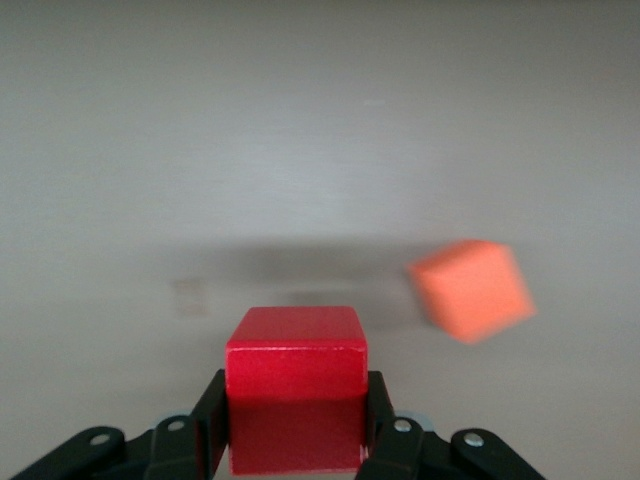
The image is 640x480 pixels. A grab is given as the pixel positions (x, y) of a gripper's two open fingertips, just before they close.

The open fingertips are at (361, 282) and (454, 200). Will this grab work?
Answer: No

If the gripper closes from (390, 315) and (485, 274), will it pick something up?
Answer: No

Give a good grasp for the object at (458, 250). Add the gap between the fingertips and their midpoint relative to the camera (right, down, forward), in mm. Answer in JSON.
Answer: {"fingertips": [[435, 336], [498, 239]], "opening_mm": 81, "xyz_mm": [101, 31, 272]}

